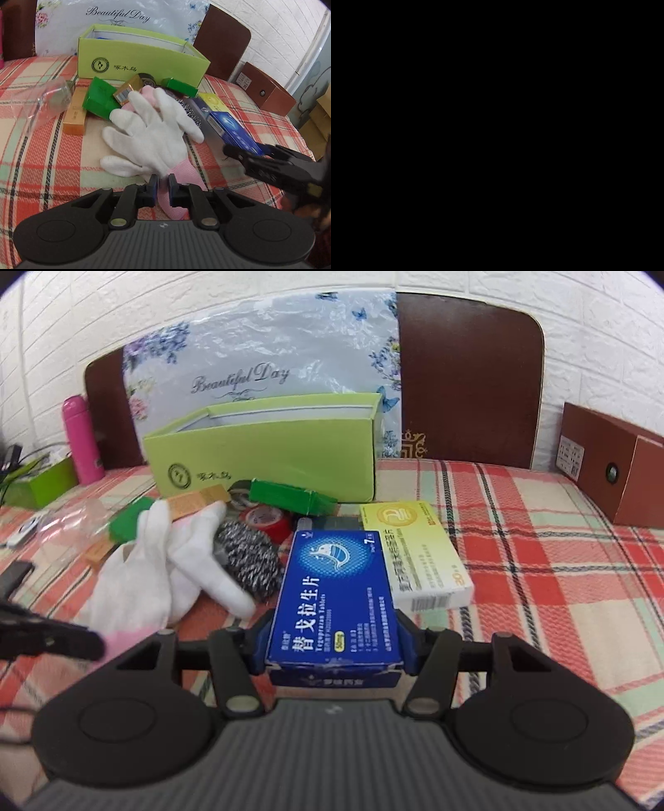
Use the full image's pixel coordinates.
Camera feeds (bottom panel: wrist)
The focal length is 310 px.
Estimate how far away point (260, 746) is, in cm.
4.5
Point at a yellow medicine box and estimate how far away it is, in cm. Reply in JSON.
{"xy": [419, 553], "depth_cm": 21.9}
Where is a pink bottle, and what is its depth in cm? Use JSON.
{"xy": [81, 441], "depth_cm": 45.3}
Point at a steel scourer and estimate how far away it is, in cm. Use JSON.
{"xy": [249, 562], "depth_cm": 21.0}
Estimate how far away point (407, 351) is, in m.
0.348
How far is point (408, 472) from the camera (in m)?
0.371
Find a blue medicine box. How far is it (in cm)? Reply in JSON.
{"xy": [336, 595], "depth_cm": 13.1}
